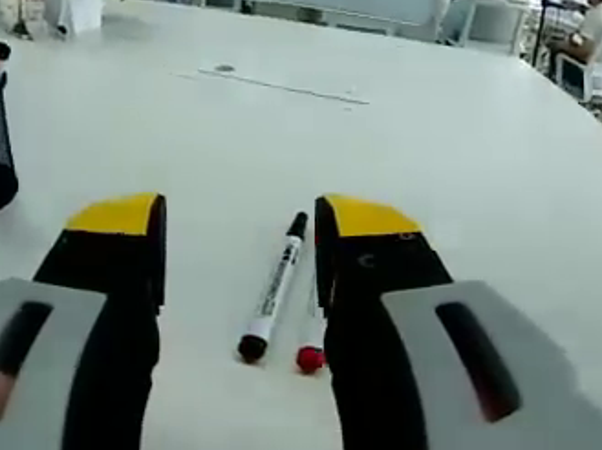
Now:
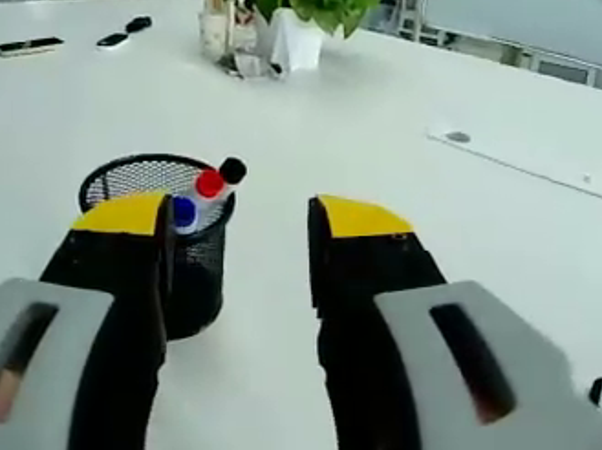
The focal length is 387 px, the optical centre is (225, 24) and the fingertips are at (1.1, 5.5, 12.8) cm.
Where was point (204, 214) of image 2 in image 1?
out of view
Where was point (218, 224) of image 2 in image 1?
out of view
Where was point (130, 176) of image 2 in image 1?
out of view
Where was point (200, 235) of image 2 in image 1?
out of view
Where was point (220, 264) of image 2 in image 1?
[6, 141]
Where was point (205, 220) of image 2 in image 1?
out of view
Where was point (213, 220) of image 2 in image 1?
out of view
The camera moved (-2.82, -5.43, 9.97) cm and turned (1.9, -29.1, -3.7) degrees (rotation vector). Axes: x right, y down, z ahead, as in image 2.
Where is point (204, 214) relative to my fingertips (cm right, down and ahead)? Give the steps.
In image 1: out of view, so can't triangulate
Depth ≈ 17.2 cm
Right of the camera ≈ -1.1 cm
Down from the camera ≈ 9.3 cm
Offset = (right, down, depth) - fingertips = (-1.1, 9.3, 17.2) - (1.1, 5.5, 12.8) = (-2.2, 3.8, 4.4) cm
Between the fingers? no
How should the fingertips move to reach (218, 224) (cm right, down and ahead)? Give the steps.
In image 1: out of view, so can't triangulate
Depth ≈ 17.7 cm
Right of the camera ≈ -0.4 cm
Down from the camera ≈ 10.1 cm
Offset = (right, down, depth) - fingertips = (-0.4, 10.1, 17.7) - (1.1, 5.5, 12.8) = (-1.5, 4.6, 4.9) cm
Between the fingers? no
